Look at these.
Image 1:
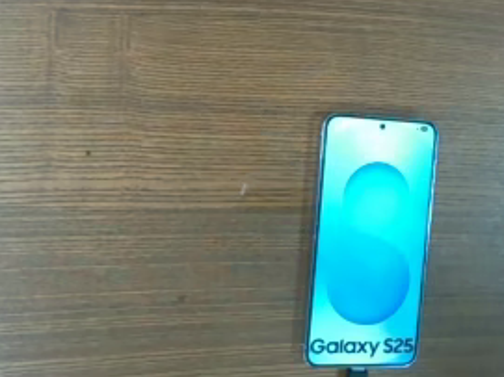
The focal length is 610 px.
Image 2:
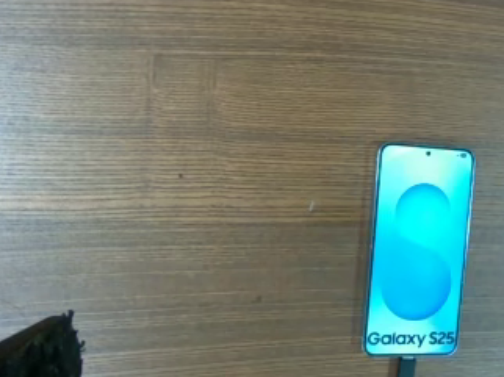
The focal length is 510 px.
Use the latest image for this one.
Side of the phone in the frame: right.
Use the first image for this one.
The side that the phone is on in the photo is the right.
